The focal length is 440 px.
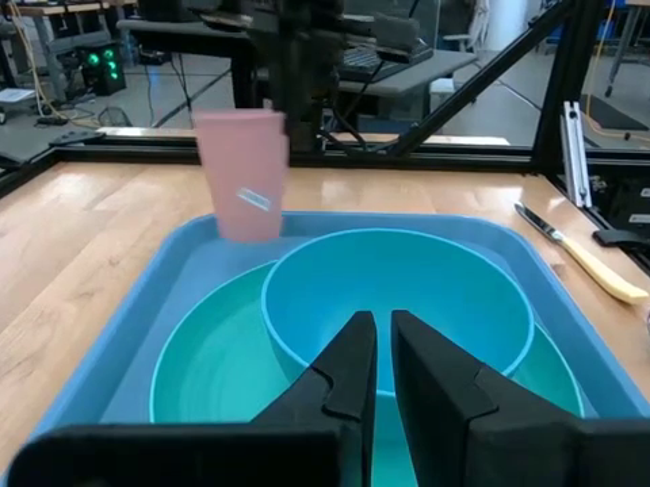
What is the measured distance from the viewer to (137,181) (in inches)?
23.89

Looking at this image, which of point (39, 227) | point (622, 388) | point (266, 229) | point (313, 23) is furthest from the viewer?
point (39, 227)

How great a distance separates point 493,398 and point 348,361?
0.081 feet

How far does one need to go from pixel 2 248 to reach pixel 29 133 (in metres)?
3.89

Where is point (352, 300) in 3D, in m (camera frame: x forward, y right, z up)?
(0.280, 0.018, -0.037)

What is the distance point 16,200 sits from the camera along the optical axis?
549 mm

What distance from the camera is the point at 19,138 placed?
3506 mm

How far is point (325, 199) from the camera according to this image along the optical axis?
565 millimetres

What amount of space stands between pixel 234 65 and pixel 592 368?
39.14 inches

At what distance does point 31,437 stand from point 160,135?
0.58 meters

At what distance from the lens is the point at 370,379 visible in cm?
7.5

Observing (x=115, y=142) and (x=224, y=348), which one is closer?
(x=224, y=348)

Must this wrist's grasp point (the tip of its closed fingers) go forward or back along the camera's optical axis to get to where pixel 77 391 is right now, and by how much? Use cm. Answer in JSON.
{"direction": "forward", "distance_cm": 15.6}

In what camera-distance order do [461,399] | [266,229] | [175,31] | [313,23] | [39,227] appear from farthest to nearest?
[175,31] > [39,227] > [266,229] > [313,23] > [461,399]

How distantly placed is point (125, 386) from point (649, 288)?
1.499 feet

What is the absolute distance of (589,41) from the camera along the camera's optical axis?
1.849ft

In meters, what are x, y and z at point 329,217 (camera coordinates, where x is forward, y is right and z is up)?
(0.469, 0.005, 0.028)

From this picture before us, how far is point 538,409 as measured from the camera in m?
0.06

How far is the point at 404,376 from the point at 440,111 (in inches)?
23.86

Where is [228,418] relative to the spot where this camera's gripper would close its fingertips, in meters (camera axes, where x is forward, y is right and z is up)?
(0.158, -0.072, -0.087)

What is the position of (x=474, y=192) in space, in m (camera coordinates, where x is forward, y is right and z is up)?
(0.595, 0.205, 0.069)

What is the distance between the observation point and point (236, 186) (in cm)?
37.7

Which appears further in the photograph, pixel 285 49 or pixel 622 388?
pixel 285 49

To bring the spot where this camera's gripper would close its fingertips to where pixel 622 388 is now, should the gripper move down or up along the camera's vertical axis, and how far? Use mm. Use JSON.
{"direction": "down", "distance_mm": 71}

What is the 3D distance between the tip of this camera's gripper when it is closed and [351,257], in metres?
0.16

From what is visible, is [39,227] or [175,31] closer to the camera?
[39,227]

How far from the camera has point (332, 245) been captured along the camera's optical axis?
0.27 meters
